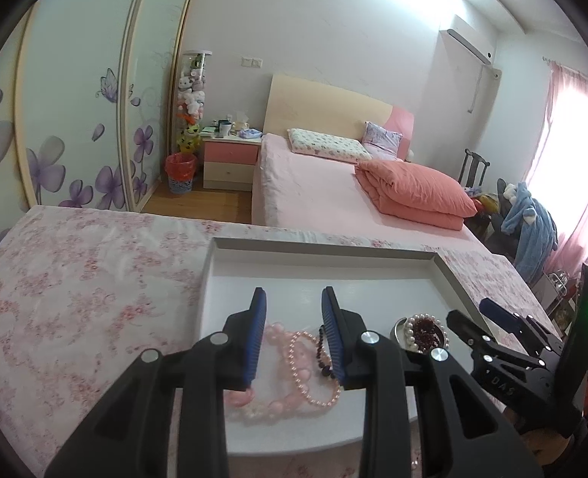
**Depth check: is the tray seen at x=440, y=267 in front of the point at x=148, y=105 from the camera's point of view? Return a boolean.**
True

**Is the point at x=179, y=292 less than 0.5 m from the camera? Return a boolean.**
True

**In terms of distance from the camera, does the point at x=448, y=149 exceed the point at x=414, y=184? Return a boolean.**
True

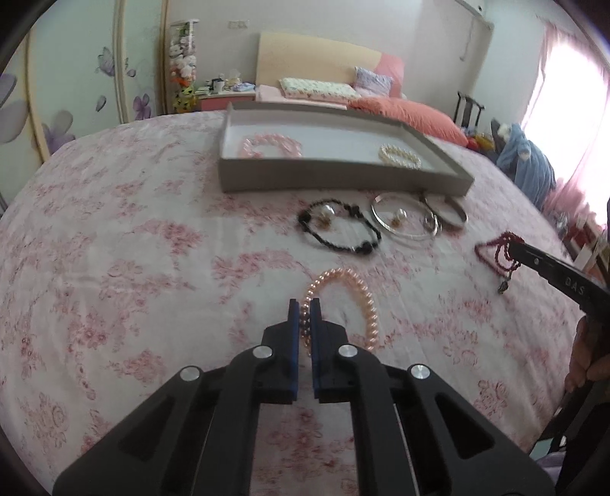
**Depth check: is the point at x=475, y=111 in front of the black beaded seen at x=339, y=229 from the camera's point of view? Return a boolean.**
False

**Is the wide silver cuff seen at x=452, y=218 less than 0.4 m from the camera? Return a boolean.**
True

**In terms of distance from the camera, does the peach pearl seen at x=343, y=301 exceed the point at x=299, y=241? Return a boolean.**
False

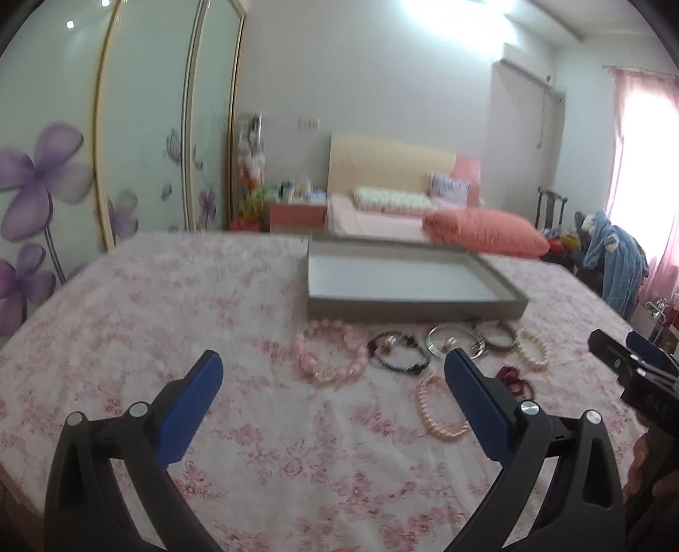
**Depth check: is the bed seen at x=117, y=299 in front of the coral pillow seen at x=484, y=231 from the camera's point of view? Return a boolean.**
True

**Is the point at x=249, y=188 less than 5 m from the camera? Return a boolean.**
True

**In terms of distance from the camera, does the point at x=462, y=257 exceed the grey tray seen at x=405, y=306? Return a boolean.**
True

